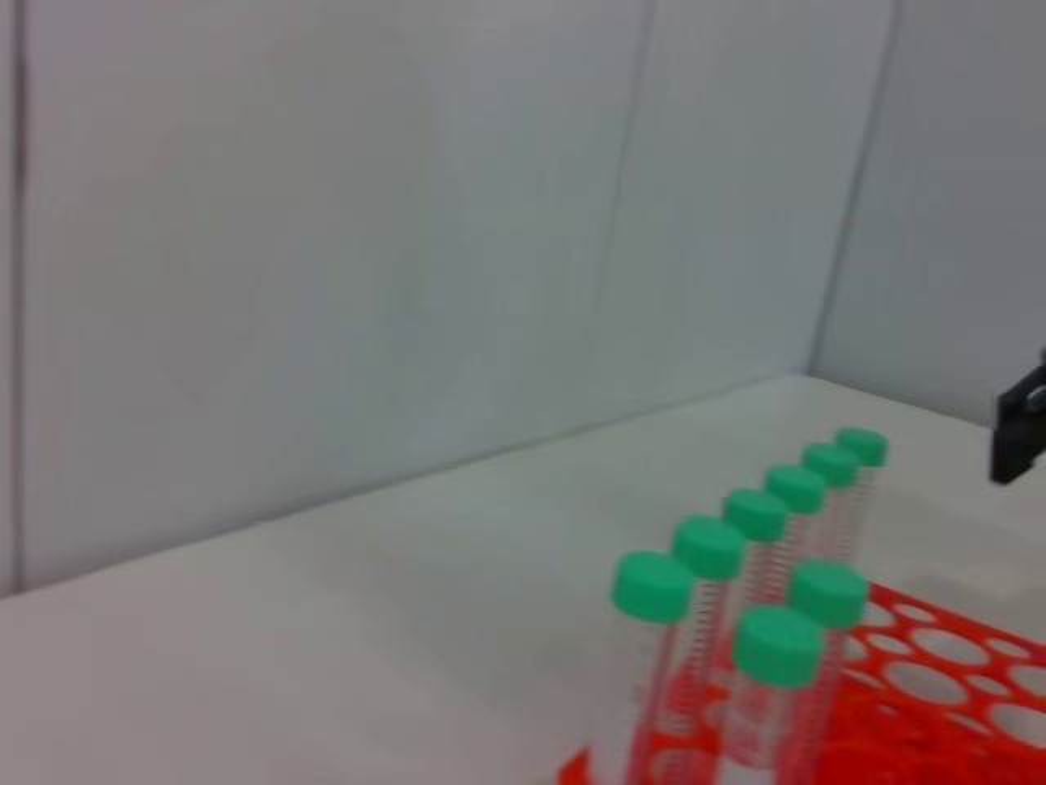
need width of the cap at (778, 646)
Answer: 20 mm
